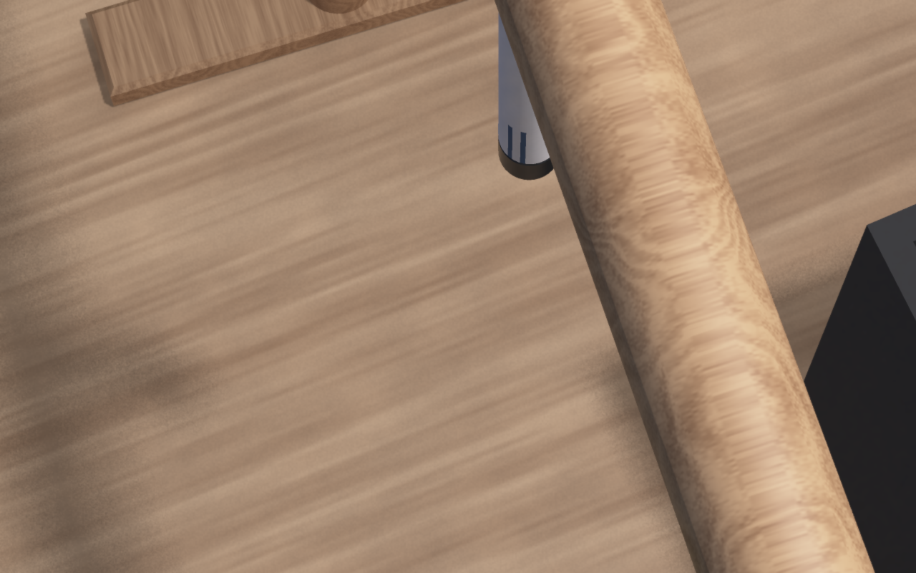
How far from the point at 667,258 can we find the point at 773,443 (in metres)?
0.030

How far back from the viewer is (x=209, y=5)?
856 mm

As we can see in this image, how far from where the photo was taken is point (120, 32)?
2.802 feet

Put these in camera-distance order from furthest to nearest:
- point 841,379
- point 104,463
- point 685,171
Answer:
1. point 104,463
2. point 841,379
3. point 685,171

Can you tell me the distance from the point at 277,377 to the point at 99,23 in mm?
128

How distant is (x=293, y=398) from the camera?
0.829 m

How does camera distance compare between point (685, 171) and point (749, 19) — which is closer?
point (685, 171)

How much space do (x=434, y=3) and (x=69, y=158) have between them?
12.6 centimetres

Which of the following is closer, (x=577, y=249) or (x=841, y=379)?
(x=841, y=379)

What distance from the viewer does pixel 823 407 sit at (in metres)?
0.728

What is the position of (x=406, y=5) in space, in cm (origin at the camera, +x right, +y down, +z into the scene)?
(-1.6, -8.9, 85.7)

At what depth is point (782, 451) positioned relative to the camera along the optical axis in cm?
36.6

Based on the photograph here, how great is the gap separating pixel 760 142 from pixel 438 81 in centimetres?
10.4

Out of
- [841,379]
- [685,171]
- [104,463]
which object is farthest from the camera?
[104,463]

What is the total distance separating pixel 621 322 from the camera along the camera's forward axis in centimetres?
37.8

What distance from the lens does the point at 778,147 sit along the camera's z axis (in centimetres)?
85.2

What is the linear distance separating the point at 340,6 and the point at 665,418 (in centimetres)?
49.3

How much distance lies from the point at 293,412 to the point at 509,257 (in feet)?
0.273

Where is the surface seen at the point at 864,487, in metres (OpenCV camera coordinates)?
(0.108, 0.053, 0.719)

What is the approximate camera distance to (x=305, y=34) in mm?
854

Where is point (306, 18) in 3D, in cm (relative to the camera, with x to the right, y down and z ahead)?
(-4.8, -8.5, 85.5)

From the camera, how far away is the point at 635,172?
37.8cm

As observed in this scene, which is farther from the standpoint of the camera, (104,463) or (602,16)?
(104,463)
